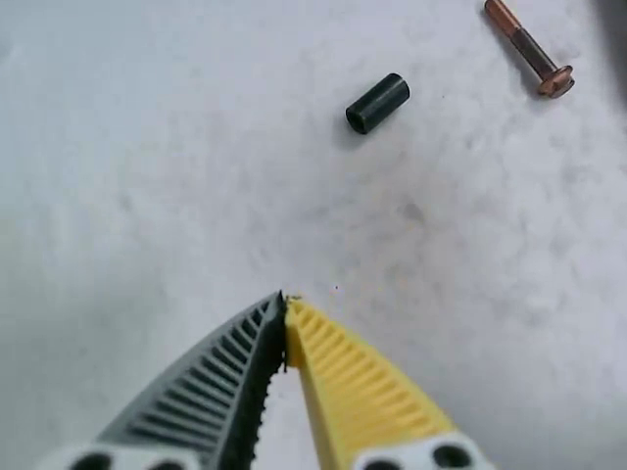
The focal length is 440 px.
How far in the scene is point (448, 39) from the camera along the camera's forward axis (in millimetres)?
270

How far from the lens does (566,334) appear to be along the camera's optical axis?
0.224 metres

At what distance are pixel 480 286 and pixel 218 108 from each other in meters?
0.174

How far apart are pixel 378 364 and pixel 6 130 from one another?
0.252 meters

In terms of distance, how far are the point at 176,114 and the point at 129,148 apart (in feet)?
0.106

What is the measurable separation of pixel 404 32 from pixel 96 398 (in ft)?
0.860

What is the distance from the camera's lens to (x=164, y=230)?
0.232m

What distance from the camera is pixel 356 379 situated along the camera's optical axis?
0.313ft

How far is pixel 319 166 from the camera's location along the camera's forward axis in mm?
245

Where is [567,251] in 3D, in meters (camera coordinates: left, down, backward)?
(-0.134, 0.008, -0.236)

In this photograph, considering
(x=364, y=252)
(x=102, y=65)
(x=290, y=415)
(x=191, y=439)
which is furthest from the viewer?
(x=102, y=65)

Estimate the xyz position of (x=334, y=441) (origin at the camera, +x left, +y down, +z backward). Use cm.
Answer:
(-0.3, 3.7, -8.0)

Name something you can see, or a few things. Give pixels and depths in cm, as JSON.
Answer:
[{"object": "sleeve", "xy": [377, 104], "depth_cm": 24.1}, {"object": "bolt", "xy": [529, 50], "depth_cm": 26.2}]

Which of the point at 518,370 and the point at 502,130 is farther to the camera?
the point at 502,130

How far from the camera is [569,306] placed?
228mm

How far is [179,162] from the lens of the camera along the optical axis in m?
0.243

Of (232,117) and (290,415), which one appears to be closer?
(290,415)

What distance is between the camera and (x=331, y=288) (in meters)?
0.227
